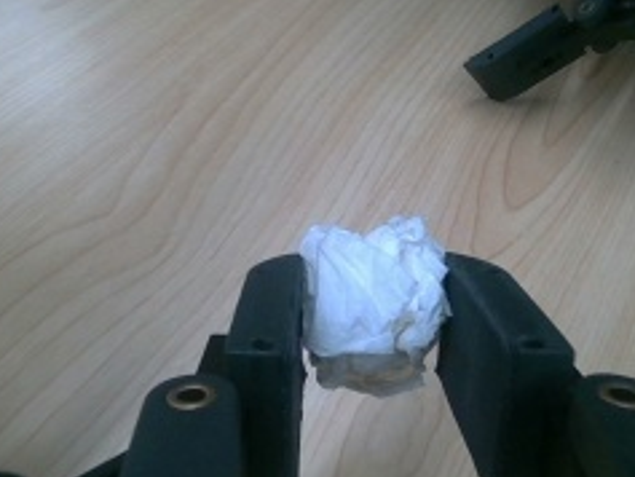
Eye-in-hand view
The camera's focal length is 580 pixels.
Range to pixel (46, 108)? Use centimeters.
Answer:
Around 23.2 centimeters
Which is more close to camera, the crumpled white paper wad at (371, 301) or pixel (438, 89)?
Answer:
The crumpled white paper wad at (371, 301)
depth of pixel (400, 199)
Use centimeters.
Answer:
Around 21.2 centimeters
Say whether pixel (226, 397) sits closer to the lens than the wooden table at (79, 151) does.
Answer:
Yes
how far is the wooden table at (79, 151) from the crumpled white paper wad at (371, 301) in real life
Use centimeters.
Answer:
Around 16.5 centimeters
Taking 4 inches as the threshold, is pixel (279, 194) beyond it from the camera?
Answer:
Yes
